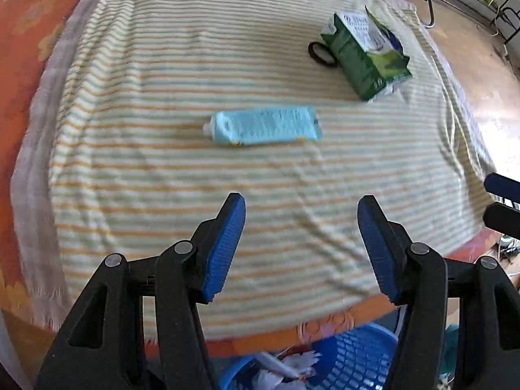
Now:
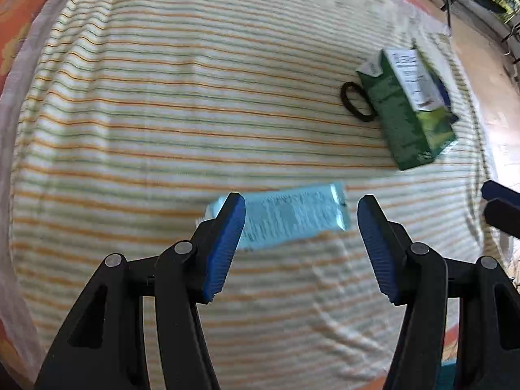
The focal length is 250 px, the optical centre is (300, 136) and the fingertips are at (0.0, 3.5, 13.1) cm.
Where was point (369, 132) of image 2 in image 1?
[334, 75]
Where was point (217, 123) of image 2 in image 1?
[219, 69]
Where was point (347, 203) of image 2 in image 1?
[318, 122]
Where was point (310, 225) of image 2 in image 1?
[288, 131]
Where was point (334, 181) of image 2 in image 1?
[307, 105]
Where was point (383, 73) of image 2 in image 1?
[337, 29]
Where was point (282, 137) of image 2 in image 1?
[267, 76]
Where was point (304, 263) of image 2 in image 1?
[287, 162]
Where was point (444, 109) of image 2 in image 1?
[395, 52]
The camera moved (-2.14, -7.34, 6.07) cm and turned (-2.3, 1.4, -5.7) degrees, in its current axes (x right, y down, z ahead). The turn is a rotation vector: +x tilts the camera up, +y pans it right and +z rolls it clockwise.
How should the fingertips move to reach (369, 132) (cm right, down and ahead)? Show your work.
Match in image 1: (334, 75)
Lens distortion: small
Corrected for the turn = (334, 75) rotated by (2.3, -1.4, 5.7) degrees = (335, 68)
Disparity in y = 68 - 132 = -64 px
Pixels from centre = 68 - 136 = -68 px
Depth = (focal length · move down - pixels from centre · move ahead) / disparity = (250 · (-7.34) - (-68) · 6.07) / (-64) = (-1835 - (-412.76)) / (-64) = -1422.24 / (-64) = 22.2 cm
Right of the camera ≈ 6.3 cm
Down from the camera ≈ -0.4 cm
From the fingertips = (right, down, depth) - fingertips = (6.3, -0.4, 22.2) - (0.0, 3.5, 13.1) = (6.3, -3.9, 9.1) cm
If I closed now, would that point be between the fingertips? no
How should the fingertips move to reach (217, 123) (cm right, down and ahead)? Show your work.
Match in image 1: (219, 69)
Lens distortion: too large to triangulate
Depth ≈ 16.6 cm
Right of the camera ≈ -5.7 cm
Down from the camera ≈ -0.9 cm
From the fingertips = (right, down, depth) - fingertips = (-5.7, -0.9, 16.6) - (0.0, 3.5, 13.1) = (-5.7, -4.4, 3.5) cm
If I closed now, would that point be between the fingertips? no
